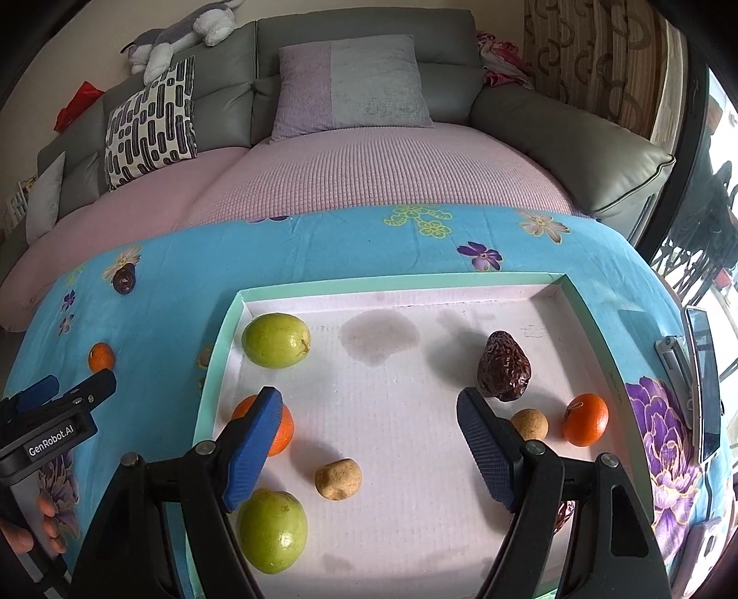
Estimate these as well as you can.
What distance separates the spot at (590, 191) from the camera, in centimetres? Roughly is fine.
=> 36 cm
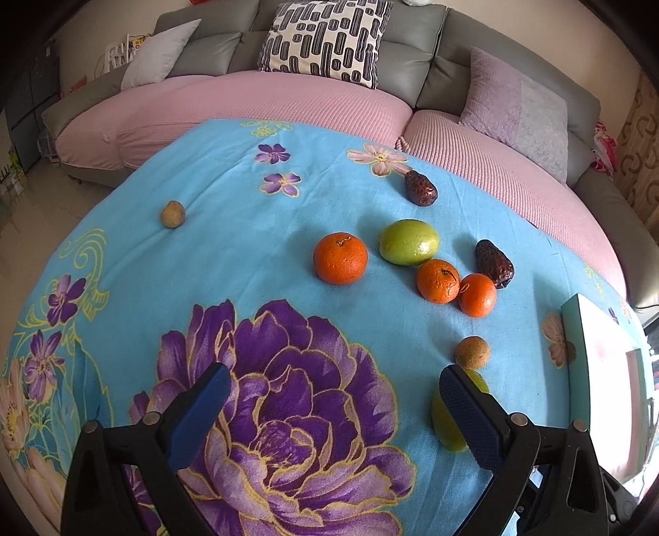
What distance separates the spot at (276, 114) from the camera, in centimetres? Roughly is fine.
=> 38 cm
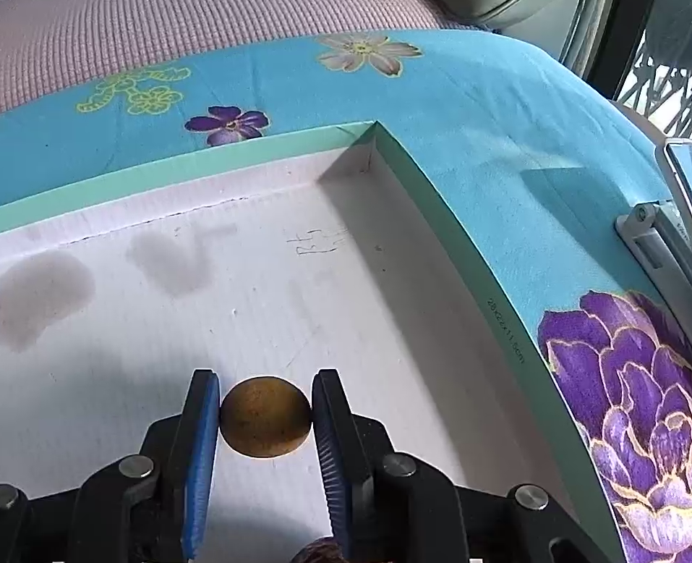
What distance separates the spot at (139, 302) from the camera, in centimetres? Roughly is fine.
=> 17 cm
